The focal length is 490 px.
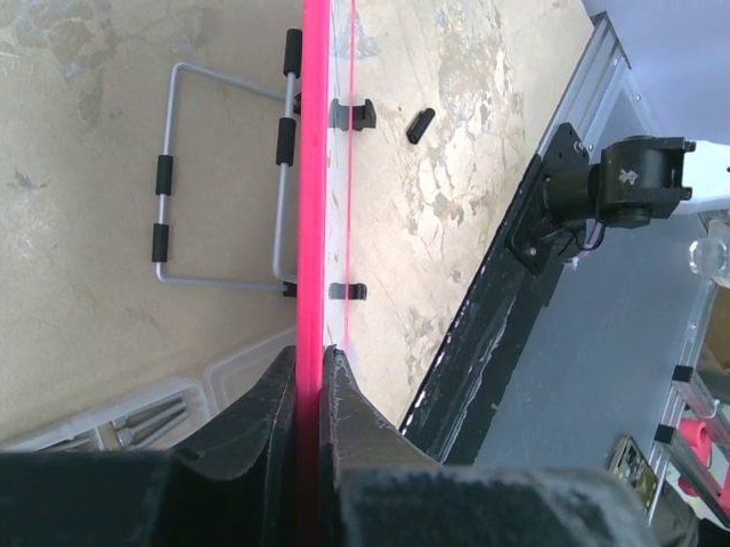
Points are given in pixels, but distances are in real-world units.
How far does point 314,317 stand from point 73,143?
0.891 feet

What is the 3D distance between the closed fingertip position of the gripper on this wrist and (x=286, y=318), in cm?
25.2

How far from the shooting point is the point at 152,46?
32.7 cm

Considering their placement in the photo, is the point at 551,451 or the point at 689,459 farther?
the point at 689,459

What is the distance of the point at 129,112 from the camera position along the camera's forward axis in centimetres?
31.8

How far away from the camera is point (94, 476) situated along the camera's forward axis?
0.031m

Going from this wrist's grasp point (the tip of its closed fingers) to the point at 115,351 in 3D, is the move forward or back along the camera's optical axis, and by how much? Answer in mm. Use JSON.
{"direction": "forward", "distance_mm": 166}

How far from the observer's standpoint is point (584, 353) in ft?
2.217

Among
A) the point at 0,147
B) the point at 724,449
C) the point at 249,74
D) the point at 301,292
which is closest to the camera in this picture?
the point at 301,292

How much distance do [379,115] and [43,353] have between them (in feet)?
1.089

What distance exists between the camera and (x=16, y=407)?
279 mm

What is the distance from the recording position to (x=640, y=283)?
2.559 ft

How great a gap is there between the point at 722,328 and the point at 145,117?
148.7 centimetres

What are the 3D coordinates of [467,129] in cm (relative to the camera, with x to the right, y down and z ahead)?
(10.9, -15.5, 53.2)

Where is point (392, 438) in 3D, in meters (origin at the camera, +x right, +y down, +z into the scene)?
(0.005, 0.028, 0.082)

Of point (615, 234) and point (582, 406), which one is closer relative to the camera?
point (582, 406)

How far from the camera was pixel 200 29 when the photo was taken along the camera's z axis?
348mm

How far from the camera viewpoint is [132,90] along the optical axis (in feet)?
1.048

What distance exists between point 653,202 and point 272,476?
1.701 ft

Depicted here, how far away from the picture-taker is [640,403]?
78.7 centimetres

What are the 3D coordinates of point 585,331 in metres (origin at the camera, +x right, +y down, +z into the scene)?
(0.298, 0.078, 0.678)

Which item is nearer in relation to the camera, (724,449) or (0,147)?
(0,147)

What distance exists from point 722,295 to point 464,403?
1.185 metres

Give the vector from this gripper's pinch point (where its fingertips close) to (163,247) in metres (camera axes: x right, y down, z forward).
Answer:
(-0.123, -0.043, 0.183)

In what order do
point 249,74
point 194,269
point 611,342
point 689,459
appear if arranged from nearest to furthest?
point 194,269
point 249,74
point 611,342
point 689,459

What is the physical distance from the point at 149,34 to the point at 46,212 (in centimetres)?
14.0

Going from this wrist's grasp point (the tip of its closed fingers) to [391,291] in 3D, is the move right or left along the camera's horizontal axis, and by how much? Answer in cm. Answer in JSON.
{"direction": "right", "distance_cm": 4.0}
